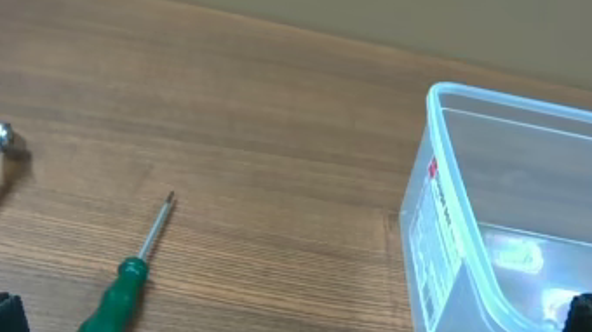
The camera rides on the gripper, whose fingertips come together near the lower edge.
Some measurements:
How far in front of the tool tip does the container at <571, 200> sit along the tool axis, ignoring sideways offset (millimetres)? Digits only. 245
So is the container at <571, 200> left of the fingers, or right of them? right
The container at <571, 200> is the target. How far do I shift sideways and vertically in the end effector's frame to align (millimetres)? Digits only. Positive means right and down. 182, 141
